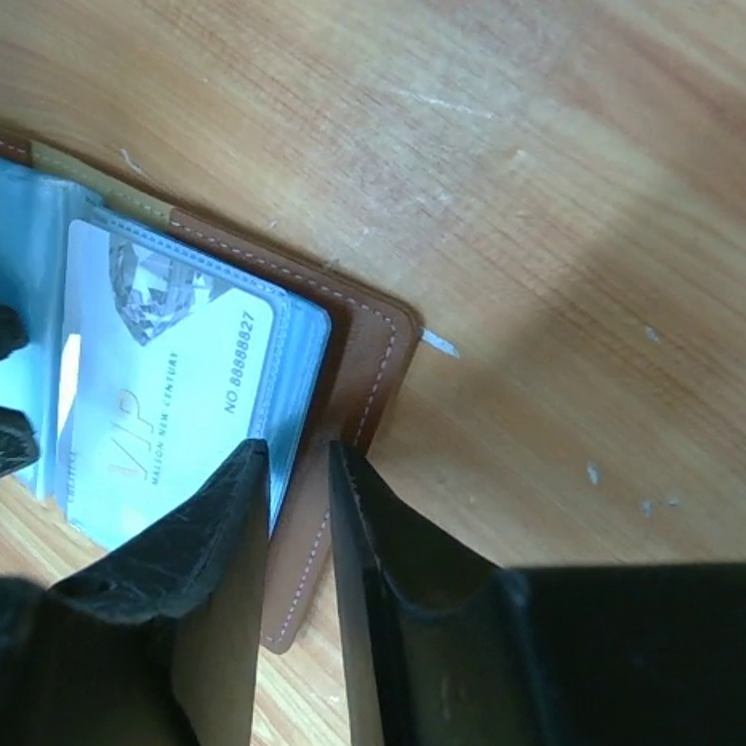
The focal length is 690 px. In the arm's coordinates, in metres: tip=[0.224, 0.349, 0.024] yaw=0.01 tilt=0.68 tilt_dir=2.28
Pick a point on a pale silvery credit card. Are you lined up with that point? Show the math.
Pale silvery credit card: pixel (168, 330)
Going straight down, the gripper lands at: (287, 450)
Offset right in the picture: about -0.027 m
Offset up in the picture: about 0.025 m
Picture right, in the arm's axes = (cos(yaw), sin(yaw)) = (cos(0.01), sin(0.01)) = (1.000, 0.010)
Picture up, in the arm's axes = (-sin(yaw), cos(yaw)) = (-0.010, 1.000)
Move = offset right * picture right + offset up * picture up = -0.027 * (1.000, 0.010) + 0.025 * (-0.010, 1.000) = (-0.027, 0.025) m
New position = tip + move = (0.224, 0.349) + (-0.027, 0.025) = (0.197, 0.374) m
Distance to move = sqrt((-0.027)^2 + 0.025^2) = 0.037 m
Lined up (within 0.02 m)? 0.037 >= 0.02, so no
